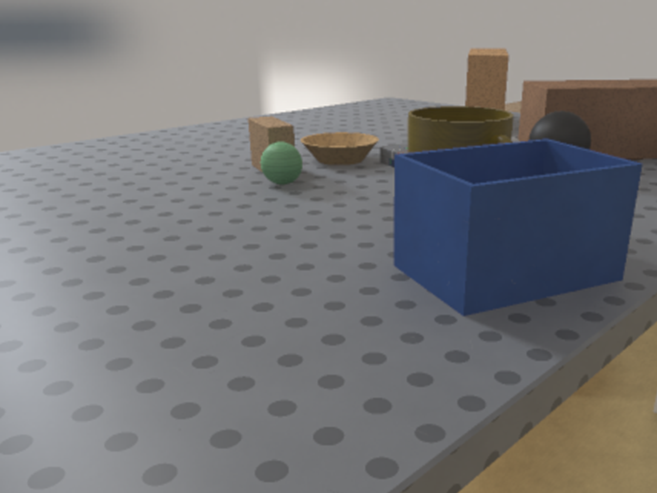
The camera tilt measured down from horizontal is 20 deg.
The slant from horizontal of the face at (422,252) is 90 deg.
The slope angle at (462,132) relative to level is 90 deg.
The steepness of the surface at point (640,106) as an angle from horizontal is 90 deg.
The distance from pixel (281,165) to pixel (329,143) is 17.1 centimeters.
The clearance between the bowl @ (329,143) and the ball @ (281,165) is 5.8 centimeters.
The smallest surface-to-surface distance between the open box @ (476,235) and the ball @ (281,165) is 23.4 centimeters.
